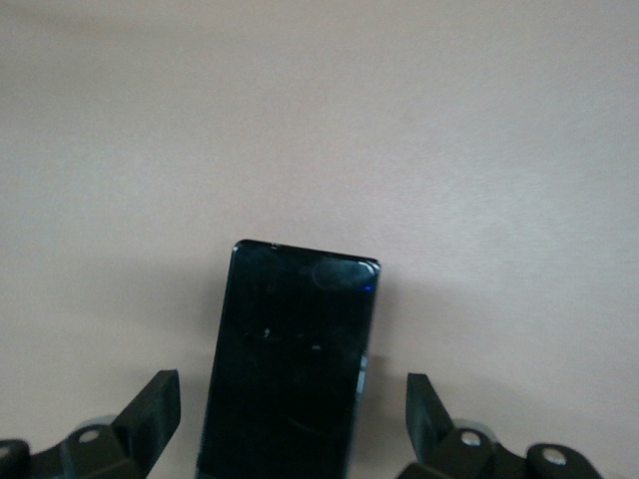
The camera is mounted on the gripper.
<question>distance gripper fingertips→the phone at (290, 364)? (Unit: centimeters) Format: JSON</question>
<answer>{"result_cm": 0.8}</answer>
